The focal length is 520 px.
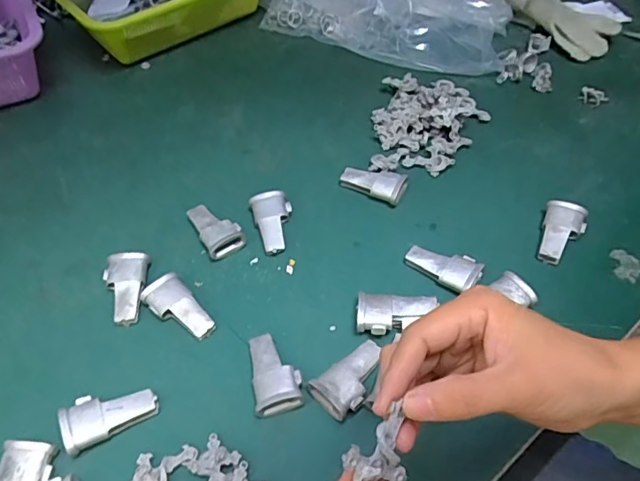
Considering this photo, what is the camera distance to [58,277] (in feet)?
1.497

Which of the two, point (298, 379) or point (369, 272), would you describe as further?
point (369, 272)

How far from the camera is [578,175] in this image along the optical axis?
52.4 cm

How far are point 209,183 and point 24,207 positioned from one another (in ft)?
0.596

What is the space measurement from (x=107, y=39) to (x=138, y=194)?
9.08 inches

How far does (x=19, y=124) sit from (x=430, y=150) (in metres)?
0.462

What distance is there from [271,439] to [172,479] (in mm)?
70

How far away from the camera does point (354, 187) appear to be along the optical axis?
51.9 cm

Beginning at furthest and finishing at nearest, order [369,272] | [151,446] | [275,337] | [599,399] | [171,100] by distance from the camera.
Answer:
[171,100] > [369,272] > [275,337] > [151,446] > [599,399]

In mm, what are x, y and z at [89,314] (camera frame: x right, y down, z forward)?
(-193, 62, 433)

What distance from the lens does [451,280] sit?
439mm

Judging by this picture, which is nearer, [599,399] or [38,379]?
[599,399]

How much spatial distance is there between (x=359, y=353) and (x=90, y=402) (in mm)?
201

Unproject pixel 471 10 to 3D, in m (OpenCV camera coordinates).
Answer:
(0.201, -0.305, 0.683)

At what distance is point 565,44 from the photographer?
66.7cm

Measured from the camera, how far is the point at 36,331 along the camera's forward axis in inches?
16.72

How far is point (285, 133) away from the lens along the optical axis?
58.2 cm

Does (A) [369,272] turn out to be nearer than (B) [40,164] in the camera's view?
Yes

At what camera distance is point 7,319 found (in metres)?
0.431

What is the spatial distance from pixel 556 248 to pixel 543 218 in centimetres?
4.2

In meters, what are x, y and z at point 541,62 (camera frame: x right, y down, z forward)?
(0.277, -0.223, 0.645)

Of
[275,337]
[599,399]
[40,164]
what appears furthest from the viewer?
[40,164]

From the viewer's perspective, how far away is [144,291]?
0.435 meters
